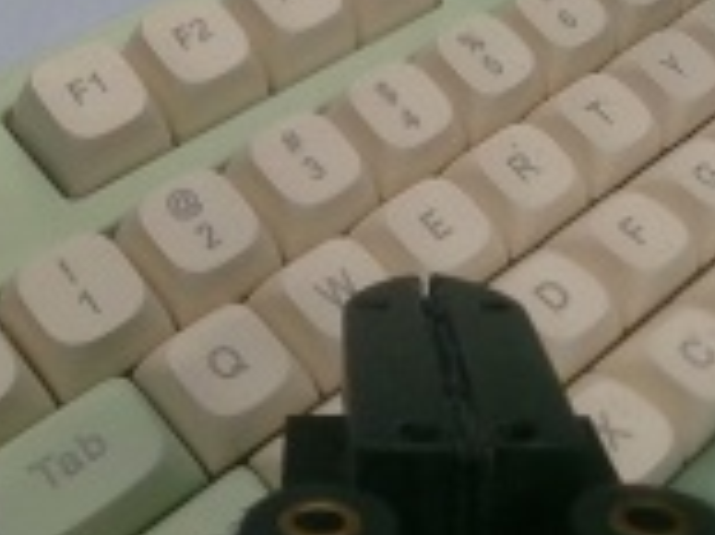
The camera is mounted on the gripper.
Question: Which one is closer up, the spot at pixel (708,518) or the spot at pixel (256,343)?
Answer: the spot at pixel (708,518)

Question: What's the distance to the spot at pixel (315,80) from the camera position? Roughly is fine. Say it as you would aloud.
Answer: sixteen centimetres

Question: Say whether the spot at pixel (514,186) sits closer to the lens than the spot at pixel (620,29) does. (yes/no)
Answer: yes

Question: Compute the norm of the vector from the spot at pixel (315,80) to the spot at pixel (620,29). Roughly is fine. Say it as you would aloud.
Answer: six centimetres

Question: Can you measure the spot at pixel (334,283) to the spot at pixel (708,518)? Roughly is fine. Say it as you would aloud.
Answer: seven centimetres

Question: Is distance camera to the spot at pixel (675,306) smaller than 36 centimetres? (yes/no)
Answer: yes

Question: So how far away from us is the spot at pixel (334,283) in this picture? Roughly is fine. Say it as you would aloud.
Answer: fourteen centimetres

